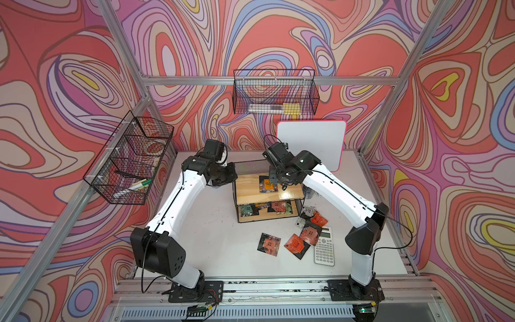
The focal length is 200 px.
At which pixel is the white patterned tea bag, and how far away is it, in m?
(309, 211), 0.939 m
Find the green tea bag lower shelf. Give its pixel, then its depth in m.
(245, 211), 0.945 m
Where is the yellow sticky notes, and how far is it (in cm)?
(288, 106), 92.4 cm
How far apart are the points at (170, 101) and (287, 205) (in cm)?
79.5
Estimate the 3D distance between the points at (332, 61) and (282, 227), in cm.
78.5
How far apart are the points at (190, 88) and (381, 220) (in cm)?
95.3
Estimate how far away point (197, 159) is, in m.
0.56
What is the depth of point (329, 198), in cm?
50.7
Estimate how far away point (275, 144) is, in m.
0.59
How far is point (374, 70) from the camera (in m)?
0.90
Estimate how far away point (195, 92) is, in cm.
97.5
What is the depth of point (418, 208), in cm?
82.2
